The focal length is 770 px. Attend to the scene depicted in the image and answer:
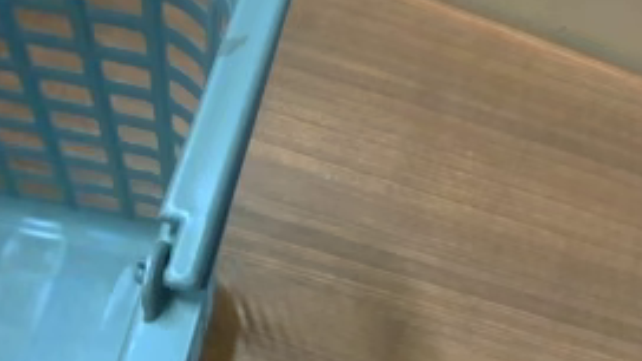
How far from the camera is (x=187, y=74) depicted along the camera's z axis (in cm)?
36.0

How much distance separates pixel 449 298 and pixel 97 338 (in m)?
0.223

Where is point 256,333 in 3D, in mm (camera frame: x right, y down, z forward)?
(-40, 98, 486)

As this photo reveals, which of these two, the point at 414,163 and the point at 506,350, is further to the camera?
the point at 414,163

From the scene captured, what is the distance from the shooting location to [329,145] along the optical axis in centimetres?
56.4

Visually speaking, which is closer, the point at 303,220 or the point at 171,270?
the point at 171,270

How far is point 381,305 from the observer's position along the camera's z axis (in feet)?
1.637

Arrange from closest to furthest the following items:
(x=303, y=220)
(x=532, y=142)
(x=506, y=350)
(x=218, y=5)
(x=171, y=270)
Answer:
1. (x=171, y=270)
2. (x=218, y=5)
3. (x=506, y=350)
4. (x=303, y=220)
5. (x=532, y=142)

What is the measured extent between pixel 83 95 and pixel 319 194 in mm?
182

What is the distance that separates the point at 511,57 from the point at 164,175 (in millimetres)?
318

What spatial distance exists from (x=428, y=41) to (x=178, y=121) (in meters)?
0.290

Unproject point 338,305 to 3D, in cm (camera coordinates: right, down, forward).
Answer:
(1.3, 8.2, 49.8)

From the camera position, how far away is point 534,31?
633mm

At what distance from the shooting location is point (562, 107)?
0.595 meters

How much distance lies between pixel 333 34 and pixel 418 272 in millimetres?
213

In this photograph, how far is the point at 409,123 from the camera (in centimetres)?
57.8

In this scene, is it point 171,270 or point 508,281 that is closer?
point 171,270

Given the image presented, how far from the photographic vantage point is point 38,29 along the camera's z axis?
1.211 ft

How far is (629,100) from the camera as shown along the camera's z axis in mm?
603

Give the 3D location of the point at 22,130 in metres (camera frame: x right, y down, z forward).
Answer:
(-0.155, -0.025, 0.424)

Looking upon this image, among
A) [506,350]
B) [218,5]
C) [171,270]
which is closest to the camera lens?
[171,270]

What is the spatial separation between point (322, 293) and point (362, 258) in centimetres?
3.8

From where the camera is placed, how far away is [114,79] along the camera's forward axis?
0.401 m
